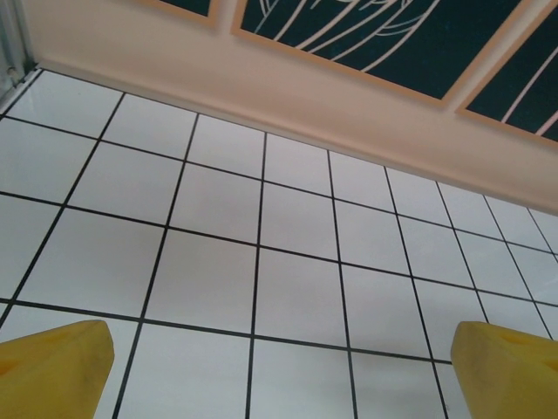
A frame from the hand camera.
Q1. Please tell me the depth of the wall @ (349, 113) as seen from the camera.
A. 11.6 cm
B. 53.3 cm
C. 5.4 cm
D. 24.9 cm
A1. B.

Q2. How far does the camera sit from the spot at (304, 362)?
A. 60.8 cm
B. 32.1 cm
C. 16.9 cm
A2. B.

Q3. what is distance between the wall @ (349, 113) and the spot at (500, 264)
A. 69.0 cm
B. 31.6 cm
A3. B.

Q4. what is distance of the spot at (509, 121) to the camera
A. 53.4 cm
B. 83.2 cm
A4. A.

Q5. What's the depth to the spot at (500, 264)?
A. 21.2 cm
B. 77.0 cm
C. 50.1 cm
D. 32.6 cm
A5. C.

